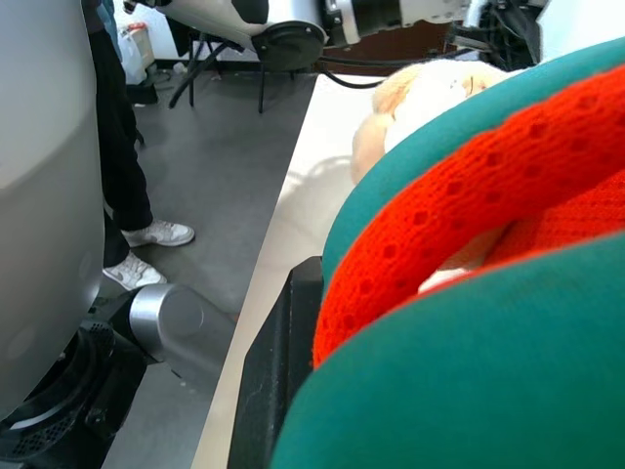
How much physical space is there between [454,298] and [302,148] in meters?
0.446

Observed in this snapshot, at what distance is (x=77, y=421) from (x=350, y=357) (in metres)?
0.283

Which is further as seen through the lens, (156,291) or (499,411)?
(156,291)

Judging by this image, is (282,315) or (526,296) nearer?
(526,296)

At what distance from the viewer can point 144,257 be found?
4.075ft

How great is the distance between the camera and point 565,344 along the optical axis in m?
0.042

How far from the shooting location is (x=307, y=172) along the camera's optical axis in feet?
1.462

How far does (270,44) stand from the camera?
323mm

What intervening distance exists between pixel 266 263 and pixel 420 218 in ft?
1.073

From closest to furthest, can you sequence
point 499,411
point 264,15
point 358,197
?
point 499,411 → point 358,197 → point 264,15

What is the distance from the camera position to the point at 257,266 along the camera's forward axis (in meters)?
0.379

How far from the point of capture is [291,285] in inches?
3.00

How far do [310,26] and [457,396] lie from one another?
0.329 m

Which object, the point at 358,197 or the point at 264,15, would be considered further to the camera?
the point at 264,15

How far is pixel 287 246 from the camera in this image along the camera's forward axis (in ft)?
1.231

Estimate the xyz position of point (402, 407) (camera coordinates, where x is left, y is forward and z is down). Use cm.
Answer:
(-1.2, 4.6, 2.1)

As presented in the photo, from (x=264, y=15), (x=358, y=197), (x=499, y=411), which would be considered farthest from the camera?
(x=264, y=15)

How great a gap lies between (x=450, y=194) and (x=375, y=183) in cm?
1.3

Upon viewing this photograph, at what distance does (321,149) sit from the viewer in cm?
47.7

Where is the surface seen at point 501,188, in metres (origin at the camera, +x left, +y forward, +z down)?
(-0.027, 0.054, -0.006)

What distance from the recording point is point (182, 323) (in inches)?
15.55

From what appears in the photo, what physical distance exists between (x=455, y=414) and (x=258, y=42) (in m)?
0.337

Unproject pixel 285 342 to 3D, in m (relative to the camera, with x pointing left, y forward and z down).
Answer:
(0.004, 0.065, 0.018)
